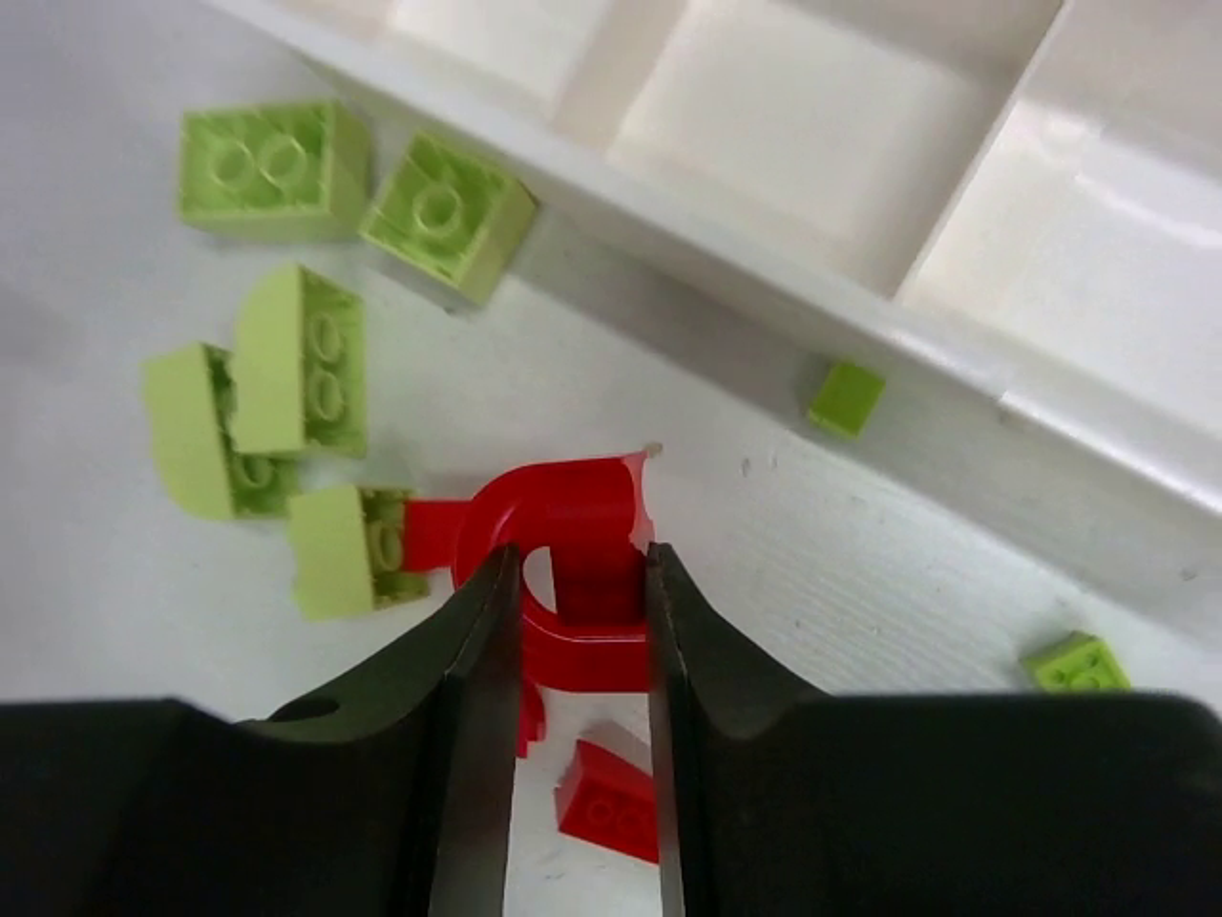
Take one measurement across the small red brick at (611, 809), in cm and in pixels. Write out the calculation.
Actual span ≈ 2.0 cm
Edges: (599, 845), (629, 762)
Span in the image = √((629 − 599)² + (845 − 762)²) = 88 px
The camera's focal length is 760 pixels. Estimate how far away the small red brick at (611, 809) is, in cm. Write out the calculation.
Distance = focal length × actual span ÷ span in the image = 760 × 2.0 ÷ 88 = 17.3 cm
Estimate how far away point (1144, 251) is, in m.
0.177
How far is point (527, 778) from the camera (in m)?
0.201
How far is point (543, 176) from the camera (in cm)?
15.9
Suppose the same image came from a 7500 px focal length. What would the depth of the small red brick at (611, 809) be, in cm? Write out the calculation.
Distance = focal length × actual span ÷ span in the image = 7500 × 2.0 ÷ 88 = 170.5 cm
